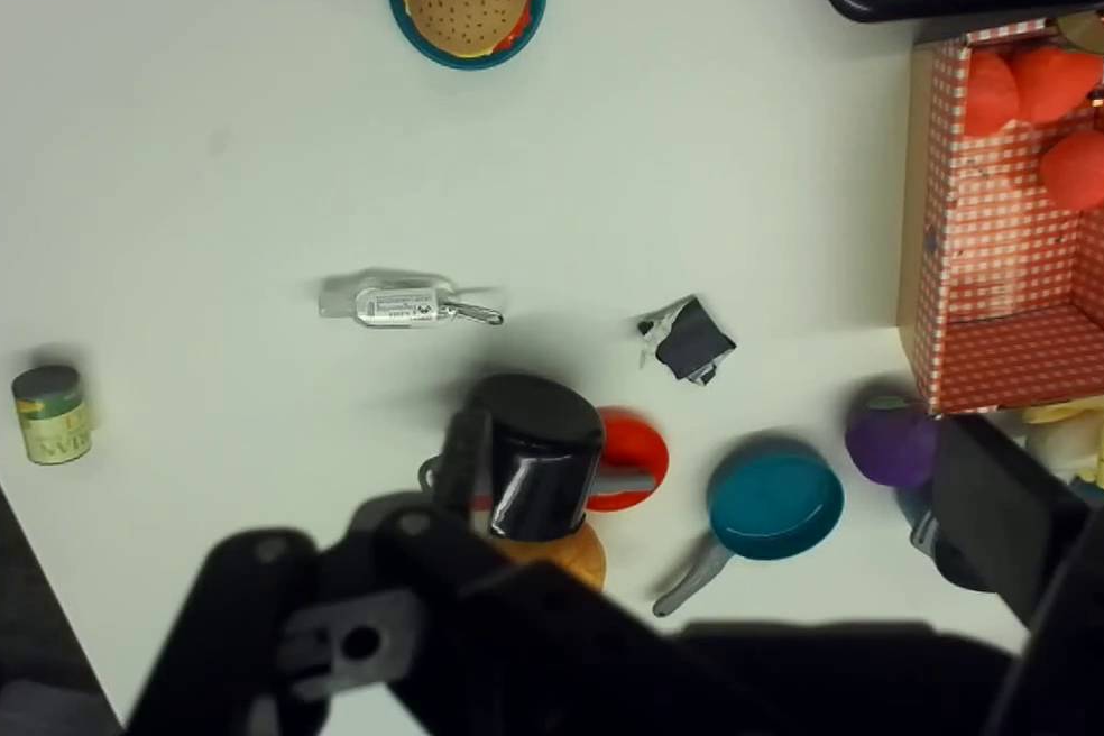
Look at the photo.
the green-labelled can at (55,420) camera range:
59 cm.
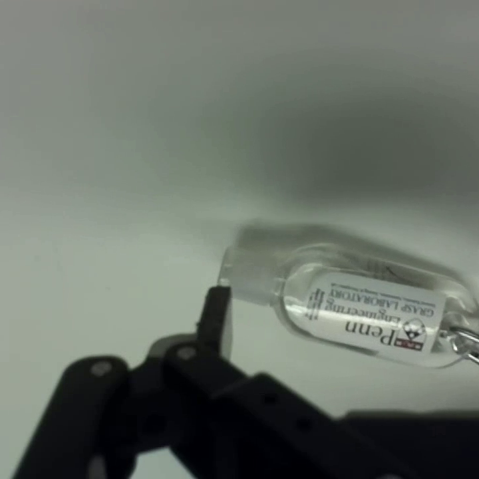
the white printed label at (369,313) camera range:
18 cm.
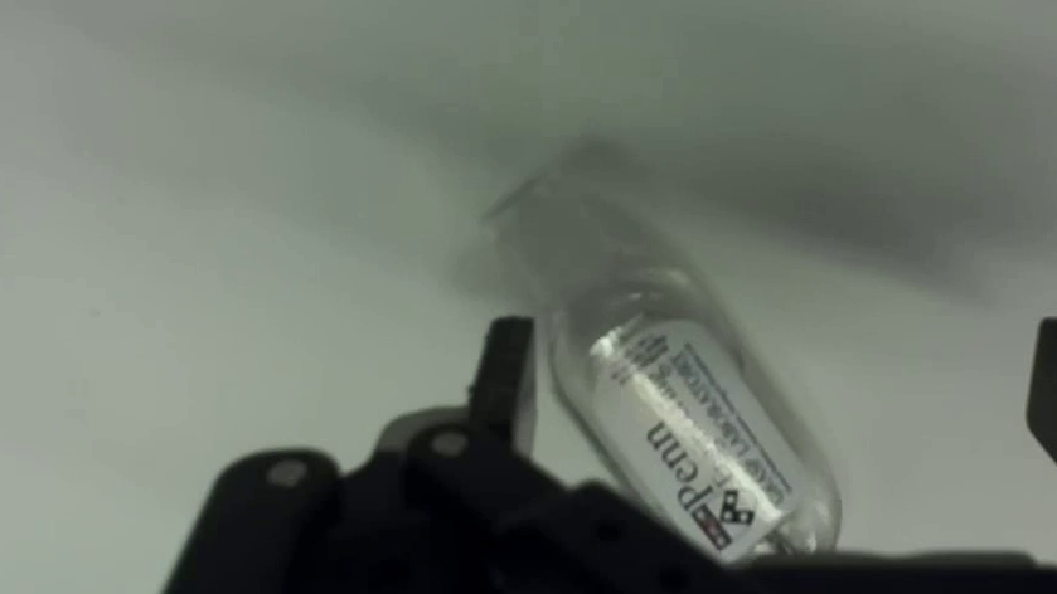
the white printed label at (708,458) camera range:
17 cm.
